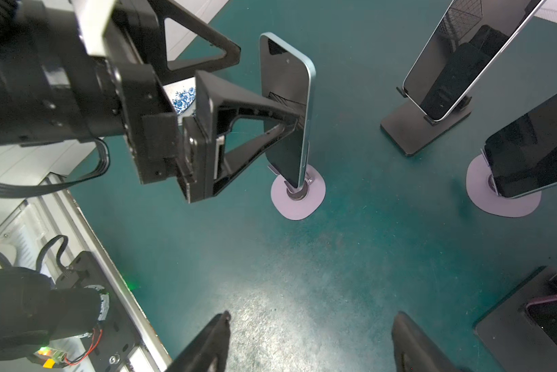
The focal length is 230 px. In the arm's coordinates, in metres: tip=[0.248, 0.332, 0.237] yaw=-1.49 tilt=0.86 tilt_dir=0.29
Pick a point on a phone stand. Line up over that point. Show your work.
Phone stand: pixel (295, 203)
Spot straight below the gripper: (346, 300)
Offset right in the image: about -0.069 m
Offset up in the image: about 0.127 m
Image right, in the arm's axes = (cos(yaw), sin(yaw)) = (cos(-1.49), sin(-1.49)) = (0.081, -0.997)
Image up, in the arm's axes = (-sin(yaw), cos(yaw)) = (0.997, 0.081)
Move = offset right * image right + offset up * image up = -0.069 * (0.081, -0.997) + 0.127 * (0.997, 0.081) = (0.121, 0.079) m
Goal = tip + move = (0.248, 0.332) + (0.121, 0.079) = (0.369, 0.411) m
Distance to move = sqrt(0.121^2 + 0.079^2) = 0.145 m
Lined up to begin with (within 0.02 m)? 0.145 >= 0.02, so no
